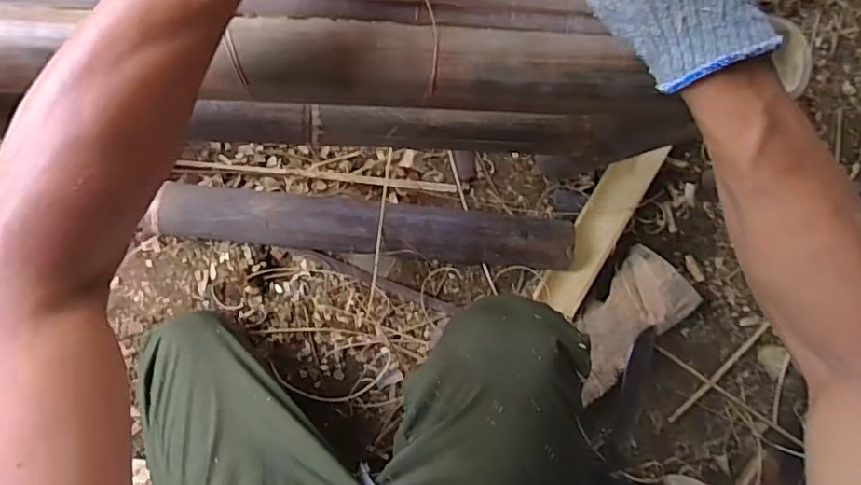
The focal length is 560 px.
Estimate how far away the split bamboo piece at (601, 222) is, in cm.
77.7
